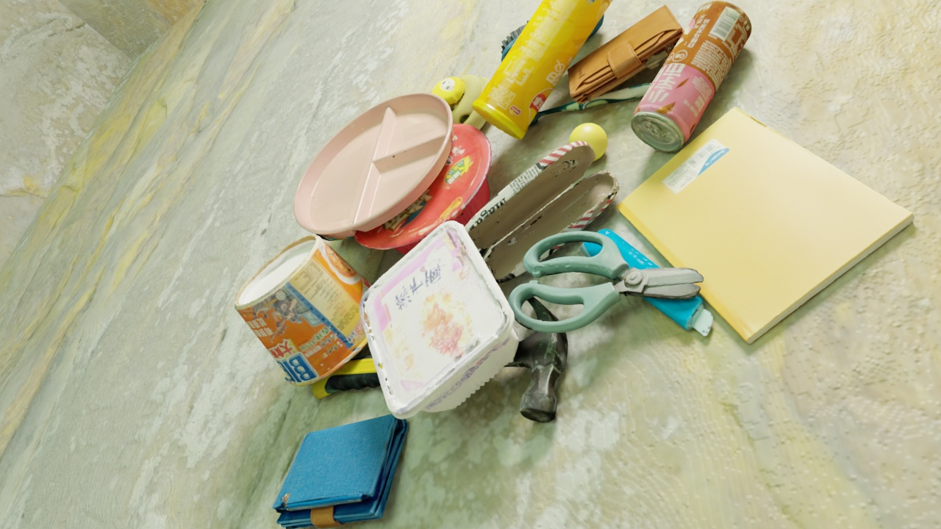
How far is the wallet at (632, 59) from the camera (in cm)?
74.8
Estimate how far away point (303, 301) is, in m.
0.71
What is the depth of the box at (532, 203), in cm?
67.3
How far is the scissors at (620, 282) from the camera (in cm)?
59.0
